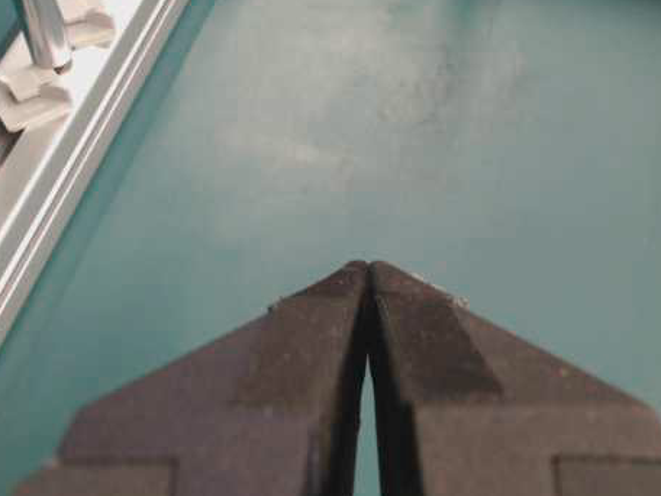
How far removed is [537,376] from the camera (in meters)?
0.092

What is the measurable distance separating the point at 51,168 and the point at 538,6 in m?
0.188

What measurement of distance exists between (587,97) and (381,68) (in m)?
0.071

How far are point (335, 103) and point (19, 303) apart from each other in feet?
0.394

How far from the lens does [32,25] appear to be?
256 mm

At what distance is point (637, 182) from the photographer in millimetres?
295

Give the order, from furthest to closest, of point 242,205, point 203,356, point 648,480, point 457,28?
point 457,28
point 242,205
point 203,356
point 648,480

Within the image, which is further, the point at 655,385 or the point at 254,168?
the point at 254,168

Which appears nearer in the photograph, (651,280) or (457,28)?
(651,280)

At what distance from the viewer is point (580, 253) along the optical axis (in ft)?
0.912

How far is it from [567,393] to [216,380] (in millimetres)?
35

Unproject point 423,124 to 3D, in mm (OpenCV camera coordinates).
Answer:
(31, -41, 305)

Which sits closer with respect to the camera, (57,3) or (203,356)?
(203,356)

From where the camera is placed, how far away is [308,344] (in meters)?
0.106

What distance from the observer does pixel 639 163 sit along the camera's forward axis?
0.982 feet

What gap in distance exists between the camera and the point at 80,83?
10.58 inches

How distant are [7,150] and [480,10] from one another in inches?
6.87

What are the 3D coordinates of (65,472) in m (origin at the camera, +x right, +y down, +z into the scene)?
(-0.021, 0.018, 0.075)

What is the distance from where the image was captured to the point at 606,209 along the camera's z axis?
0.288 m

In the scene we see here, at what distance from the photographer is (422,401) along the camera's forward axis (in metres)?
0.085

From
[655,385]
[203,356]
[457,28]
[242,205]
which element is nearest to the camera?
[203,356]

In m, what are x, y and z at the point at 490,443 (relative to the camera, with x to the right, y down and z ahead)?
(0.014, 0.017, 0.078)
